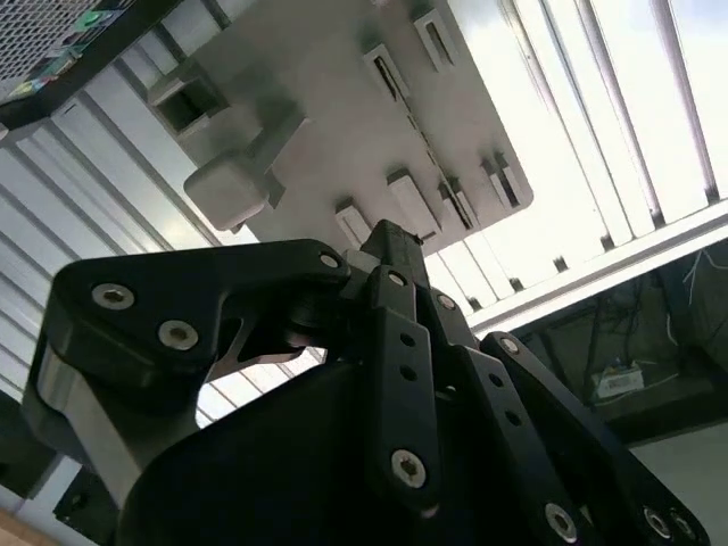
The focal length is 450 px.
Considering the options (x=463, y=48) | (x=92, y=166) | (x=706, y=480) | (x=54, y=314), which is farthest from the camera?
(x=706, y=480)

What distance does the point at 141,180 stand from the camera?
354 millimetres

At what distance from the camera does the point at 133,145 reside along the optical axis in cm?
33.9

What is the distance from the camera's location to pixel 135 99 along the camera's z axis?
0.32 metres

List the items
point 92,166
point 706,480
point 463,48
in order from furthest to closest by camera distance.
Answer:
point 706,480, point 92,166, point 463,48

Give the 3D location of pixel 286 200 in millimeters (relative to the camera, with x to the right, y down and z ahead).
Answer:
(-59, -53, 350)

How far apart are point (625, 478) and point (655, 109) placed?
31.0 cm

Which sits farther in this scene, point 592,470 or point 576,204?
point 576,204

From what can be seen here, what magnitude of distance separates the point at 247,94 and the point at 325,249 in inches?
9.19

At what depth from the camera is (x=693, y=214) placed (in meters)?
0.35

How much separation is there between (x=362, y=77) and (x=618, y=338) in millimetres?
1399

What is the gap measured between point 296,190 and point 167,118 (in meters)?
0.10

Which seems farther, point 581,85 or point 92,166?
point 92,166

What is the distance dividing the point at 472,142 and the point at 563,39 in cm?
8.5

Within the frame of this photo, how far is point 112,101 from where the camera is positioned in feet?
1.06

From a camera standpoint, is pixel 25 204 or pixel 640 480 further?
pixel 25 204

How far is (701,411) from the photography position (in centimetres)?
154.3

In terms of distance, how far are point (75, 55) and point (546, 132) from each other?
32.0cm

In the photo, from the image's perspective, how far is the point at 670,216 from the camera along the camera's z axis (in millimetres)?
350

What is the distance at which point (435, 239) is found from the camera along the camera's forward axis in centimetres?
36.0

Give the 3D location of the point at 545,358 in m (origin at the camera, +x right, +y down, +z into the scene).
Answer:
(0.581, 0.283, 1.425)

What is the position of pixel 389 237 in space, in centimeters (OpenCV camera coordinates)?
(0.9, -1.1, 15.8)

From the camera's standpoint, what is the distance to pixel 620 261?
37.4 centimetres
